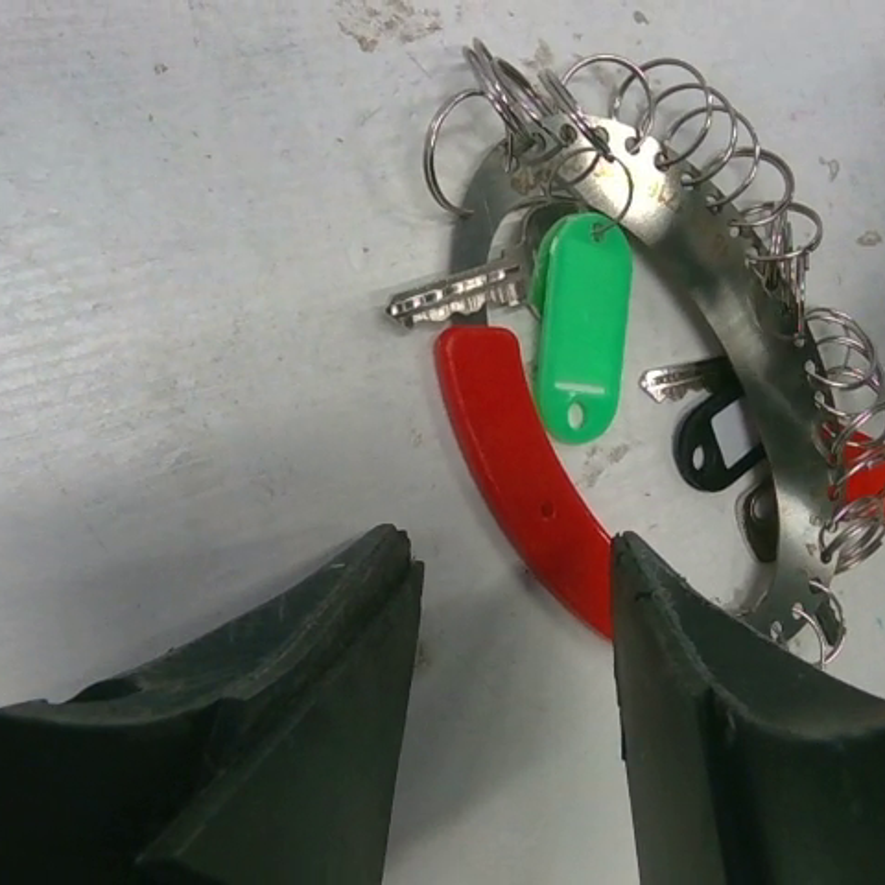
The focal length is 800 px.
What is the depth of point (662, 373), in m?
0.188
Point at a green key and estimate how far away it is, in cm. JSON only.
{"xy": [581, 286], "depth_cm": 17.0}
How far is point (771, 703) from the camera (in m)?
0.071
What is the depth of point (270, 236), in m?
0.142
